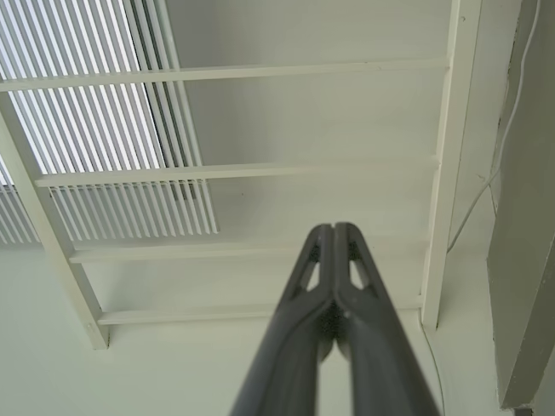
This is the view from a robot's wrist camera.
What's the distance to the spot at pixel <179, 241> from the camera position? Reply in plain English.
The range from the camera to the spot at pixel <179, 241> is 43.7 inches.

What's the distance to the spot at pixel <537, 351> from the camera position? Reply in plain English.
The range from the camera to the spot at pixel <537, 351> is 33.7 inches.

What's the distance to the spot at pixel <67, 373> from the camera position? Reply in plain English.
The range from the camera to the spot at pixel <67, 373> is 44.5 inches.

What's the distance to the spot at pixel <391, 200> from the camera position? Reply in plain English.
The range from the camera to the spot at pixel <391, 200> is 43.1 inches.

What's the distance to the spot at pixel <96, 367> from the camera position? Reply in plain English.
The range from the camera to the spot at pixel <96, 367> is 44.3 inches.

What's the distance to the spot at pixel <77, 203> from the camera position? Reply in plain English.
The range from the camera to the spot at pixel <77, 203> is 41.1 inches.

